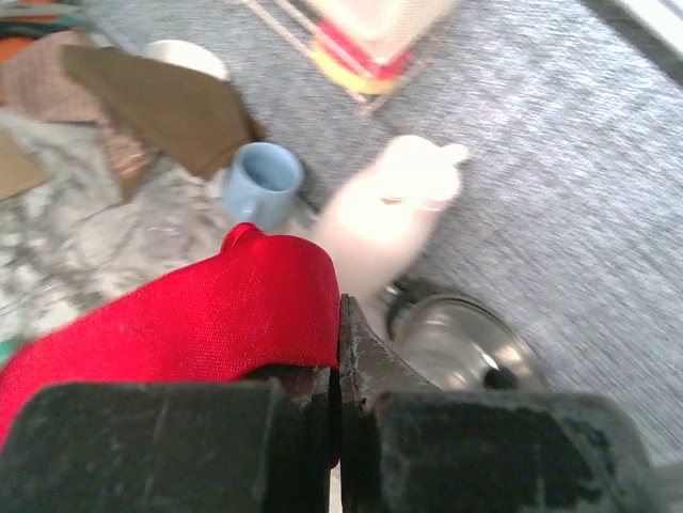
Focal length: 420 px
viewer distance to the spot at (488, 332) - 62.5 cm
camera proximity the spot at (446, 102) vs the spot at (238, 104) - The spot at (446, 102)
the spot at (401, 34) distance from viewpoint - 34.3 cm
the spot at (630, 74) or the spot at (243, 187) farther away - The spot at (243, 187)
